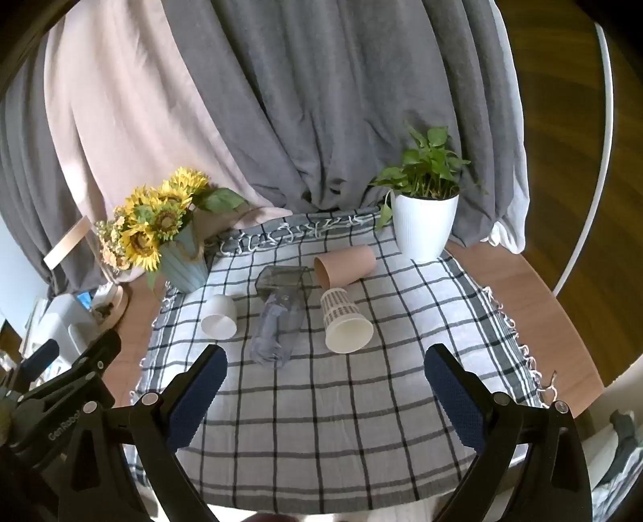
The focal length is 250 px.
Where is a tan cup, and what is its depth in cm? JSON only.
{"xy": [338, 269], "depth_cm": 44.0}
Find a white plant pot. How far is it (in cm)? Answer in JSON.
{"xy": [422, 223], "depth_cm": 43.1}
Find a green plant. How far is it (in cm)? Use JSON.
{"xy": [425, 174], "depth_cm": 42.6}
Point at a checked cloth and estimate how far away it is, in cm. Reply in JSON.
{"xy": [329, 432], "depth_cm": 28.5}
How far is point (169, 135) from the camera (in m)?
0.414
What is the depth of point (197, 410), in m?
0.076
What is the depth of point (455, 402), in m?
0.073
